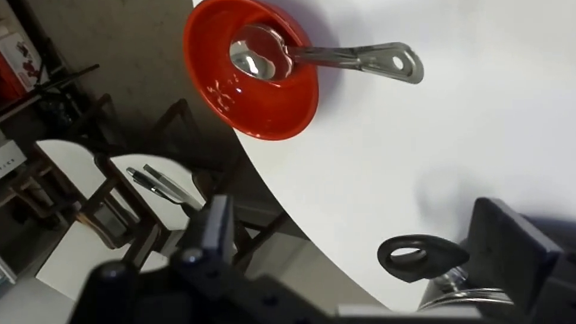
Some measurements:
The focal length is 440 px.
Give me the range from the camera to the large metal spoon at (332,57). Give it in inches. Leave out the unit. 13.4
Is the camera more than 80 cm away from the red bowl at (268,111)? No
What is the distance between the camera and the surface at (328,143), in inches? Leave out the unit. 20.9
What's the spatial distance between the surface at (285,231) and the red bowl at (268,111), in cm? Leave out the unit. 145.8
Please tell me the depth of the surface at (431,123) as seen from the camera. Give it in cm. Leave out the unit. 44.0
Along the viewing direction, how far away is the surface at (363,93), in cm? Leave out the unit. 46.0
